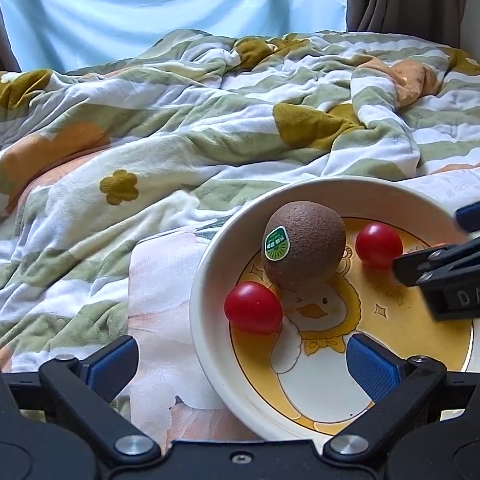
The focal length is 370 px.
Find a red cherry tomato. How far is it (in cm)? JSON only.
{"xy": [253, 309], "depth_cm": 19.9}
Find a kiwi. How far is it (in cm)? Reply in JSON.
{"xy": [302, 249], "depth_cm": 20.4}
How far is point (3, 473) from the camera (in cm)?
4.5
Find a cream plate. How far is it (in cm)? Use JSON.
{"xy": [286, 384], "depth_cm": 19.2}
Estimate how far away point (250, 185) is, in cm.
57.0
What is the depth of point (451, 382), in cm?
8.4
